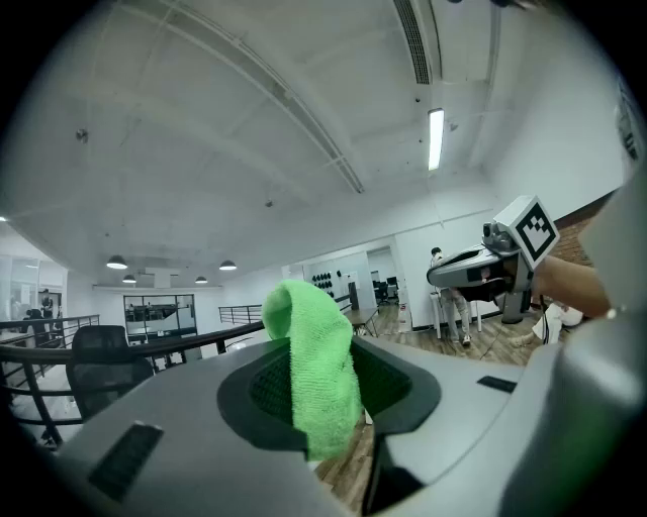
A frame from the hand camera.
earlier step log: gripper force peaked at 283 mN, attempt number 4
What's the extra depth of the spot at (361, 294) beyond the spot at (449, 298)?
3.28 m
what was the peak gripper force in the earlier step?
283 mN
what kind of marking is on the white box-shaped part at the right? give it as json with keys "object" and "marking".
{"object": "white box-shaped part", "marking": "black and white square tag pattern"}
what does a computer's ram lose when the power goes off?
the data stored in it
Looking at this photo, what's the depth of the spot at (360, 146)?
2.35 m
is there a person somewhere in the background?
yes, someone is standing over on the right side of the room.
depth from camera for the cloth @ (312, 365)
0.08 m
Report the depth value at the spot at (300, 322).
0.09 m
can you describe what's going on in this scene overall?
it's a wide fisheye view of a big white indoor space with a high ceiling, railings and wood-look flooring. a fuzzy green cloth is being held up close to the camera by a dark gripper. off to the right there's an arm with another device, and someone is standing further back.
